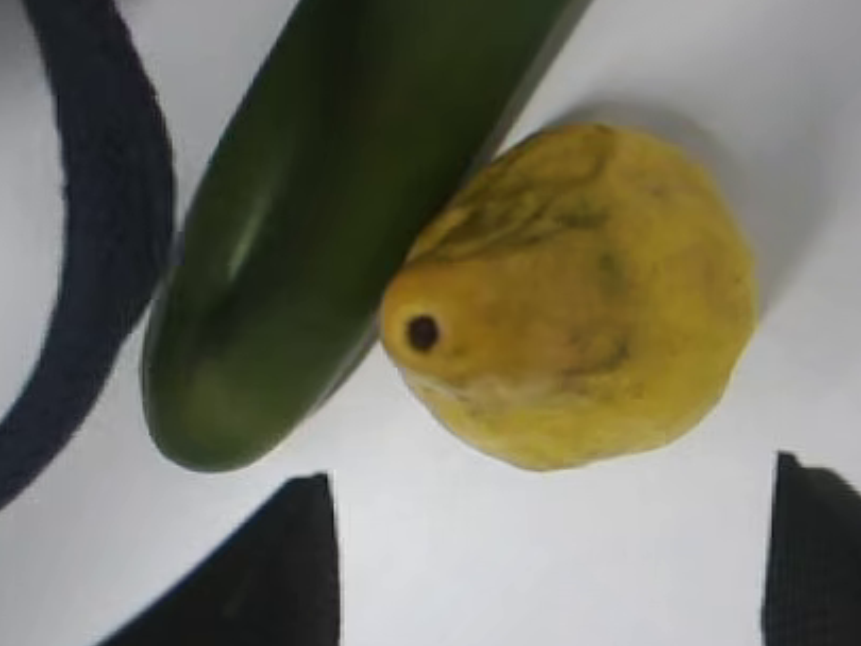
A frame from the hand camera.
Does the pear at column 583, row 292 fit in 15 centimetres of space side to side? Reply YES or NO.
YES

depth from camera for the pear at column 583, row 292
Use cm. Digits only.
17.0

